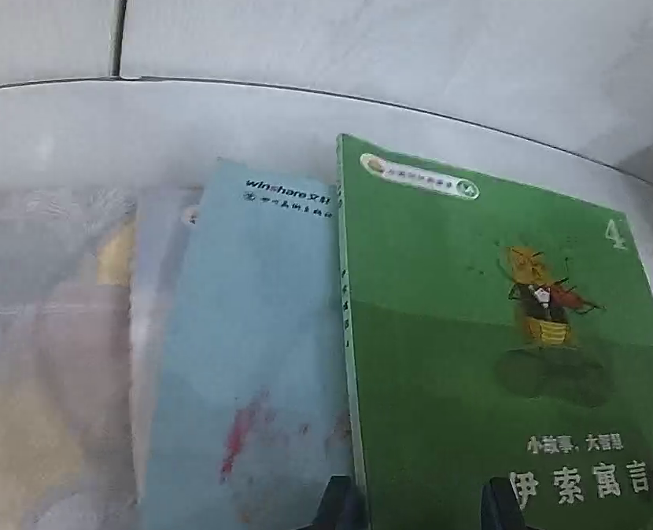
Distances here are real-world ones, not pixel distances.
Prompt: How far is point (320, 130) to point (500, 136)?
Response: 124 millimeters.

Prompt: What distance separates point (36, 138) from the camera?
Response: 180 millimeters.

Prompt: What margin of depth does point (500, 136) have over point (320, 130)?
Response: 58 millimeters.

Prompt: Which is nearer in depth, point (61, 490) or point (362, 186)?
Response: Point (61, 490).

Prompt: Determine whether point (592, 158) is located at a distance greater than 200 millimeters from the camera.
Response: Yes.

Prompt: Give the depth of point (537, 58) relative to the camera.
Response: 238 millimeters.

